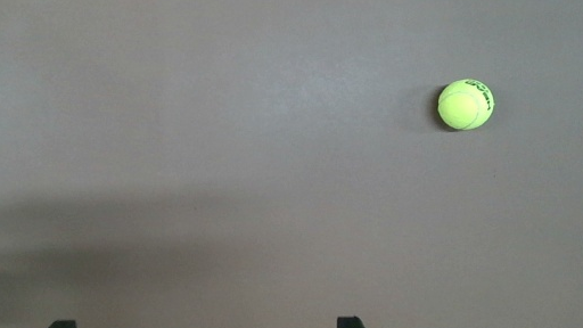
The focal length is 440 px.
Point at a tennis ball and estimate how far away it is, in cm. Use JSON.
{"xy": [466, 105], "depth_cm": 56.8}
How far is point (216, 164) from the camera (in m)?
0.636
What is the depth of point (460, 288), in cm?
63.9
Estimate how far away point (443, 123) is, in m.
0.620
